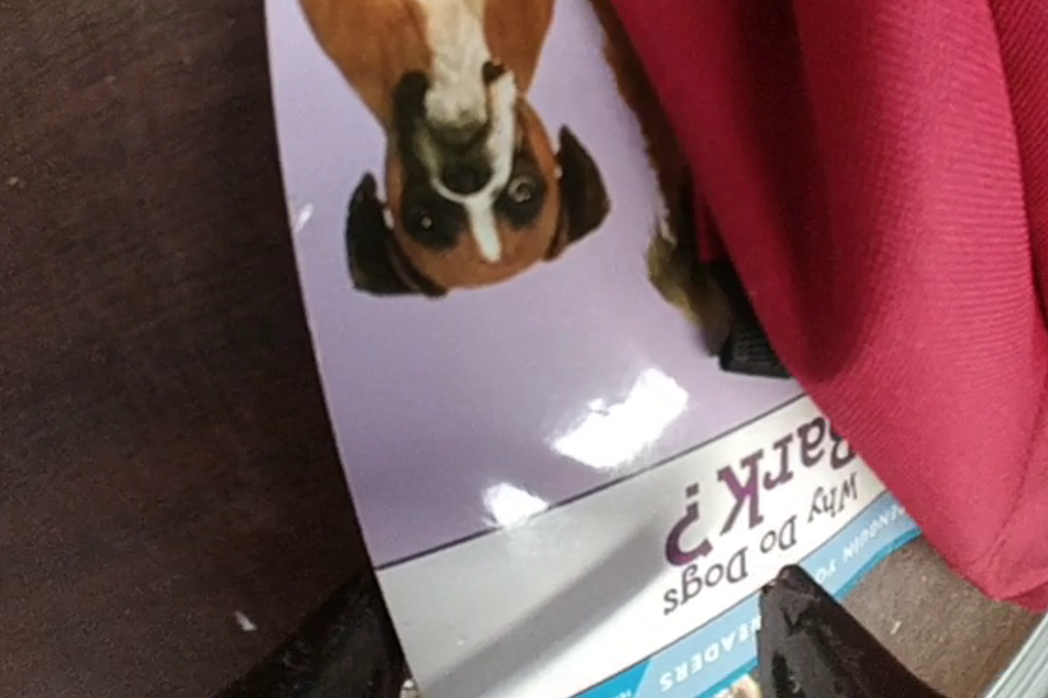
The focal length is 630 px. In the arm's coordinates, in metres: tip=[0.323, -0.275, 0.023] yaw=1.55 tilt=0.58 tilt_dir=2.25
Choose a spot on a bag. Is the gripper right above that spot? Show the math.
Bag: pixel (895, 145)
Where the gripper would land: (571, 592)
Gap right in the image: about 0.017 m
Gap up in the image: about 0.068 m
Image right, in the arm's axes = (cos(yaw), sin(yaw)) = (cos(1.55), sin(1.55)) = (0.021, 1.000)
Image up, in the arm's axes = (-sin(yaw), cos(yaw)) = (-1.000, 0.021)
Move = gap right * image right + gap up * image up = 0.017 * (0.021, 1.000) + 0.068 * (-1.000, 0.021) = (-0.068, 0.018) m
New position = tip + move = (0.323, -0.275) + (-0.068, 0.018) = (0.255, -0.257) m
Length of the move = sqrt((-0.068)^2 + 0.018^2) = 0.070 m
Lined up (within 0.02 m)? 0.070 >= 0.02, so no
